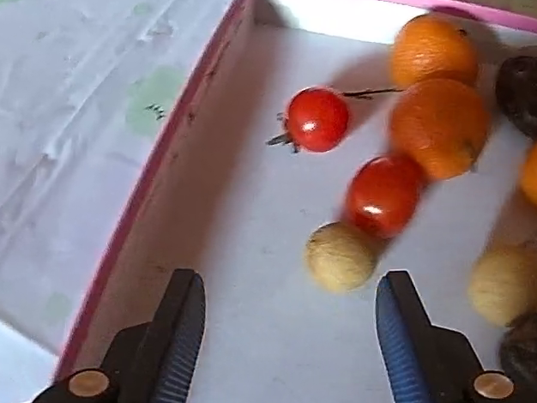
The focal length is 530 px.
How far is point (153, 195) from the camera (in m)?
0.178
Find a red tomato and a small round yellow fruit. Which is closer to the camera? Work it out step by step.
Red tomato: pixel (317, 113), depth ≈ 20.1 cm
Small round yellow fruit: pixel (341, 256), depth ≈ 16.6 cm
Comparison: 16.6 < 20.1
Closer: small round yellow fruit
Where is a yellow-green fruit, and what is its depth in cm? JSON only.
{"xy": [508, 283], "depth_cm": 15.7}
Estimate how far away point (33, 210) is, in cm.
19.6
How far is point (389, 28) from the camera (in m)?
0.253
